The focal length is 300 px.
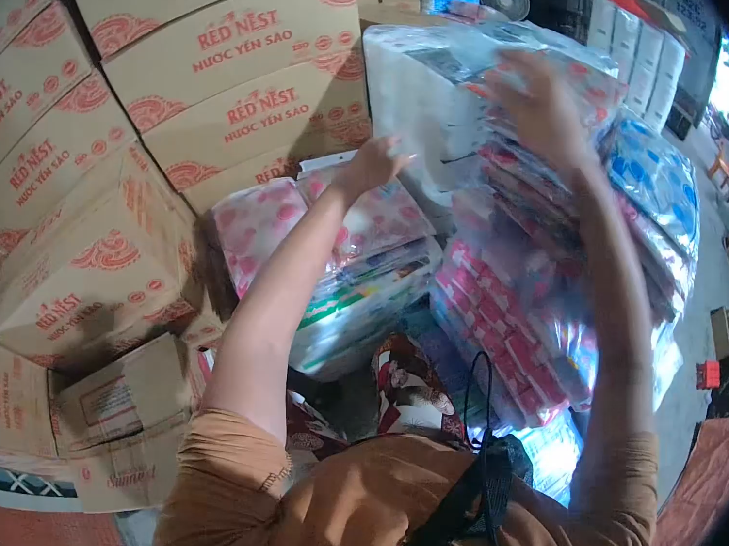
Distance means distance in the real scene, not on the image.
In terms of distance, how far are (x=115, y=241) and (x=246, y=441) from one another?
42.4 cm

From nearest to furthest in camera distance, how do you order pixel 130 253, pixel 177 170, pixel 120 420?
pixel 130 253 < pixel 120 420 < pixel 177 170

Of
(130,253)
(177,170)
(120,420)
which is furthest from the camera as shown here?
(177,170)

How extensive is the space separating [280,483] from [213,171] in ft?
2.57

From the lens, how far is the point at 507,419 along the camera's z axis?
1.736 ft

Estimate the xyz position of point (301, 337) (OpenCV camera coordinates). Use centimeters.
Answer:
(-14.8, 15.3, 68.4)

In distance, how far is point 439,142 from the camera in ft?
1.77

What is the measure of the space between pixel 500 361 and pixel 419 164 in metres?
0.45

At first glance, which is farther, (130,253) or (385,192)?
(385,192)

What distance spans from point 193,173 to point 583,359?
91.4cm

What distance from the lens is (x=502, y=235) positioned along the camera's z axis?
17.58 inches

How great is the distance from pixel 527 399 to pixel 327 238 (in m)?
0.48

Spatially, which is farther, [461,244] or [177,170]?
[177,170]

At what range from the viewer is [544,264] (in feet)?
1.27

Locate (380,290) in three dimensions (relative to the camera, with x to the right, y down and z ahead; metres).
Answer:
(0.036, 0.040, 0.686)

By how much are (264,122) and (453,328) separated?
675mm

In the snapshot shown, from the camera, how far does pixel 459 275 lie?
0.57 metres

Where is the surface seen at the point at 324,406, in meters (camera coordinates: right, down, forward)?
(-0.132, 0.466, 0.961)

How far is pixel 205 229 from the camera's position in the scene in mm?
832

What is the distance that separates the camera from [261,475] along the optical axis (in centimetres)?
15.9

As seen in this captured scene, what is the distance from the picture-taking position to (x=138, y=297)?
0.49 metres

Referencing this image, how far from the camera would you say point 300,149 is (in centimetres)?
74.7
